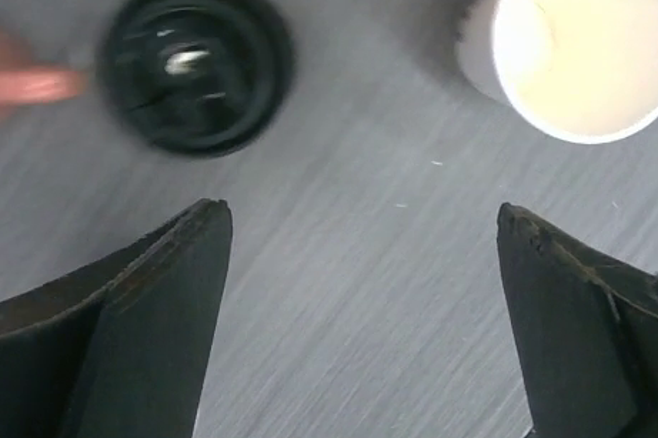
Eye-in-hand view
Input: Suppose the arm on whichever side of the frame is closer handles the cup. Is that the right-side arm? Format: JSON
Output: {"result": "yes"}
Input: After spinning the image a full circle, would the cup lie left or right of centre? Format: JSON
Output: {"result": "right"}
